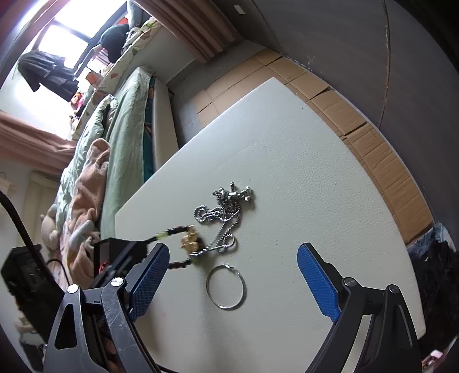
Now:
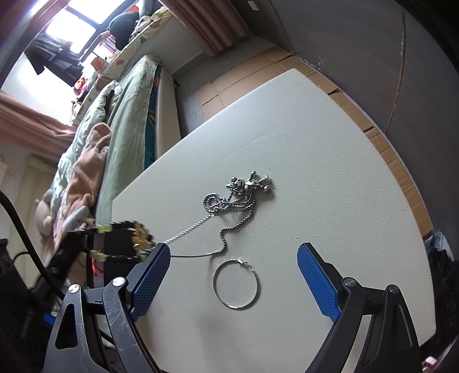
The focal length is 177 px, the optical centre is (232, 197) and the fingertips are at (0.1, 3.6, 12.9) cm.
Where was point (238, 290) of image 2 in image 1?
[227, 293]
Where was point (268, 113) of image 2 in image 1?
[250, 125]
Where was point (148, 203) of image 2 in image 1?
[147, 216]
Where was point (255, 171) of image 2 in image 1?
[234, 183]
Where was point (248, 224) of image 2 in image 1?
[232, 233]
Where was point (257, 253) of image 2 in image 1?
[241, 259]
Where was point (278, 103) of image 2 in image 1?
[259, 114]
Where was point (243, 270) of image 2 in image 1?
[231, 274]
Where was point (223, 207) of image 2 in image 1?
[211, 217]
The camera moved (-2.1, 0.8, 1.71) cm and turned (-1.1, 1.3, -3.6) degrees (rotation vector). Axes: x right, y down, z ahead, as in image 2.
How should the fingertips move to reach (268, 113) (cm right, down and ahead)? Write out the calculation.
Match in image 1: (250, 125)
Lens distortion: too large to triangulate
Estimated depth ≈ 19.0 cm
Right of the camera ≈ 4.3 cm
Down from the camera ≈ -10.0 cm
From the fingertips = (right, down, depth) - fingertips = (4.3, -10.0, 19.0) - (0.1, 3.6, 12.9) = (4.2, -13.6, 6.1) cm
Would closing now pinch that exact spot? no
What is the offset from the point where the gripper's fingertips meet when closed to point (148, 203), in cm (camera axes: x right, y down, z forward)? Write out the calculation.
Match in image 1: (147, 216)
Lens distortion: small
With the camera's turn undone = (147, 216) rotated by (1.1, -1.3, 3.6) degrees = (141, 207)
Disparity in x = 141 - 148 = -7 px, too small to triangulate
Estimated depth ≈ 26.0 cm
Right of the camera ≈ -13.4 cm
Down from the camera ≈ 0.9 cm
From the fingertips = (right, down, depth) - fingertips = (-13.4, 0.9, 26.0) - (0.1, 3.6, 12.9) = (-13.5, -2.7, 13.1) cm
Would closing now pinch that exact spot? no
